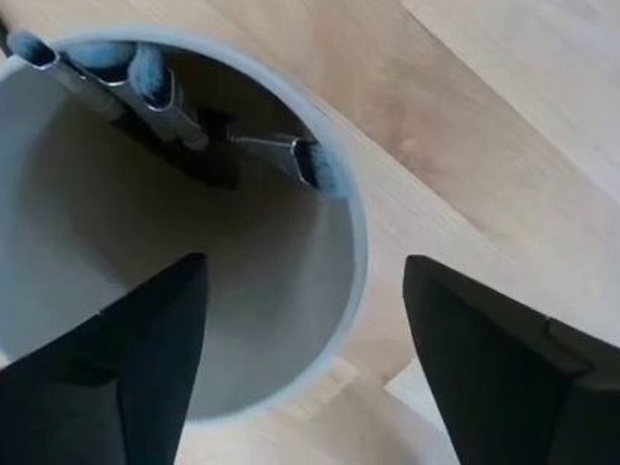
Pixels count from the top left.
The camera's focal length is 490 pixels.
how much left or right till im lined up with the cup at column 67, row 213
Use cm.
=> 6 to the left
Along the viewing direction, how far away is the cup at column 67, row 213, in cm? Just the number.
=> 13
